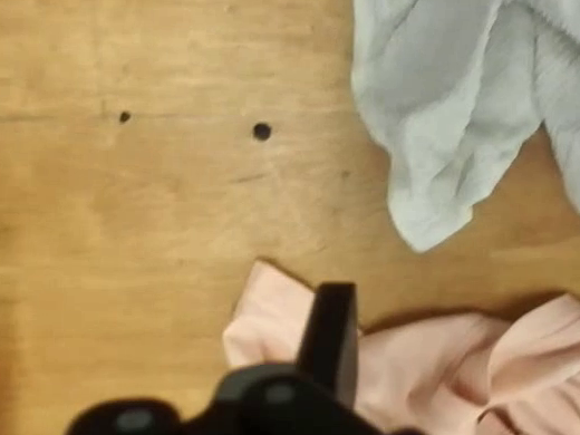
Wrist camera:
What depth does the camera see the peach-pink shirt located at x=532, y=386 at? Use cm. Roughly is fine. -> 42 centimeters
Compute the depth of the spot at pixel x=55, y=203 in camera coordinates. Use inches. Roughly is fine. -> 18 inches
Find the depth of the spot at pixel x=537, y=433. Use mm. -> 418 millimeters
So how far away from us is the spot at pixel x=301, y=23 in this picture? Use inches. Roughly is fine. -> 16 inches
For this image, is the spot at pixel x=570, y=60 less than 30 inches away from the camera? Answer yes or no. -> yes
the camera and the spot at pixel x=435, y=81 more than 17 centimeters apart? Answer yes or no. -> yes
